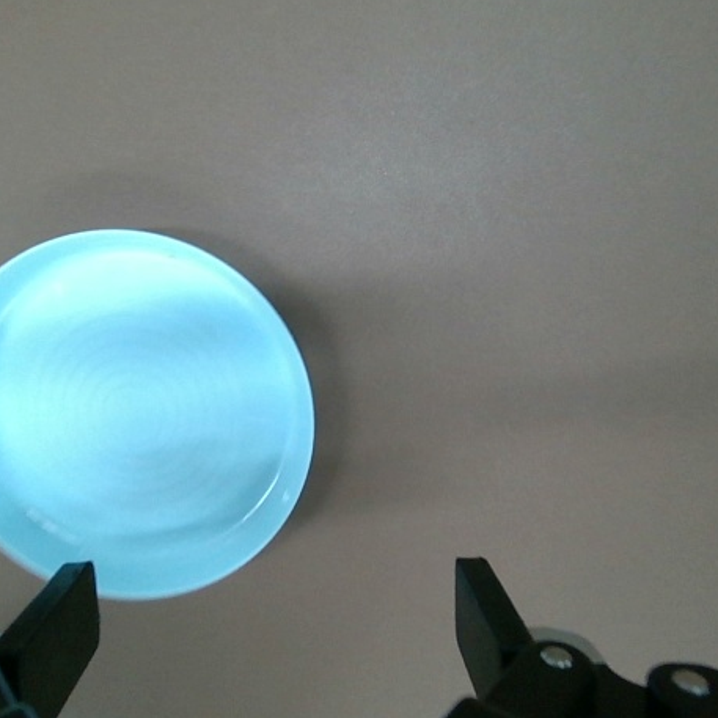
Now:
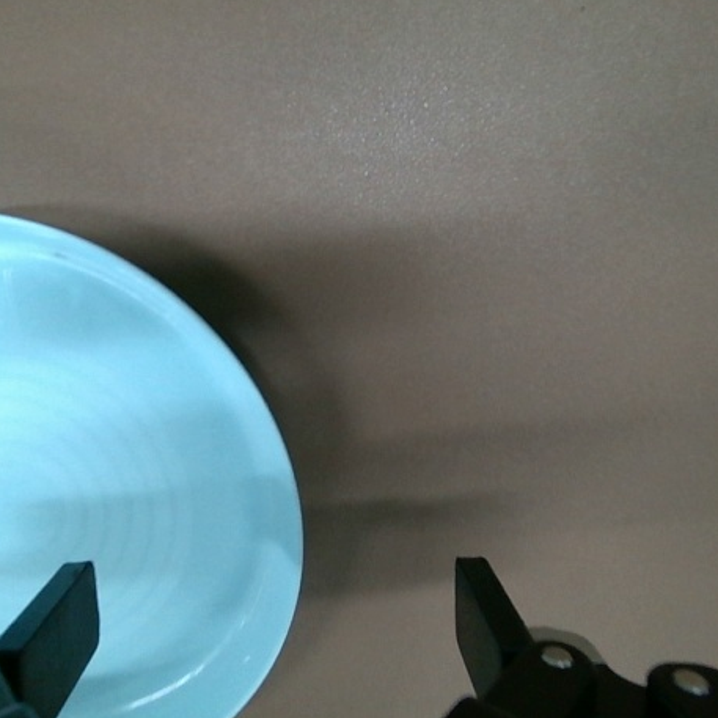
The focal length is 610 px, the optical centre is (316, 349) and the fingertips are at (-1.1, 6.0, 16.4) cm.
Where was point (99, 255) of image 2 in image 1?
[212, 262]
